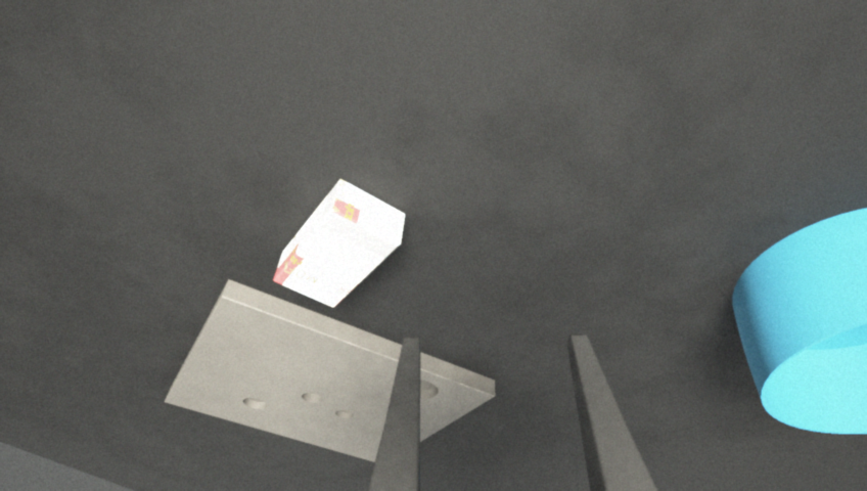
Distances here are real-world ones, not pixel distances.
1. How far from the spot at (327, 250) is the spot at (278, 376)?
0.12 m
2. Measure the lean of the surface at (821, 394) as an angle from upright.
2 deg
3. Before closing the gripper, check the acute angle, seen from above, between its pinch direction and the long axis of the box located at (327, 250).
54 deg
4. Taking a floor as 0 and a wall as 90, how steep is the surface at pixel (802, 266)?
86 deg
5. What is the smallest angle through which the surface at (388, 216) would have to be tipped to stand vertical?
0 deg
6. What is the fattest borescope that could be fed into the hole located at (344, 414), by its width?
0.01 m
